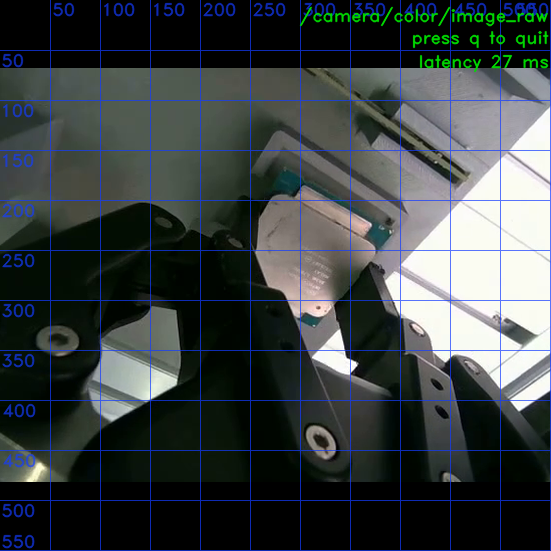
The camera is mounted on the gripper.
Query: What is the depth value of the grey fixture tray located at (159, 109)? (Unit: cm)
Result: 14cm.
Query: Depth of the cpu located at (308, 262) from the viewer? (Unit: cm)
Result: 15cm.
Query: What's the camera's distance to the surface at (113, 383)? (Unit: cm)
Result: 23cm.
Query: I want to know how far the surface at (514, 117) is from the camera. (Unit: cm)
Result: 13cm.
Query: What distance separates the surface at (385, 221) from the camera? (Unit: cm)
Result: 15cm.
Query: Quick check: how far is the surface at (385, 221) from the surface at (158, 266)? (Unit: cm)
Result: 8cm.
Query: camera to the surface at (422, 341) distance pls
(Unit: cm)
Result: 12cm.
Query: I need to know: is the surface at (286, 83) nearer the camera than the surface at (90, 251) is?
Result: No.
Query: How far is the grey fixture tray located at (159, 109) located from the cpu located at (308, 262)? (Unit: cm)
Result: 8cm.
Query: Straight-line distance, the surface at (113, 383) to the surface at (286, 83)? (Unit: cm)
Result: 19cm.
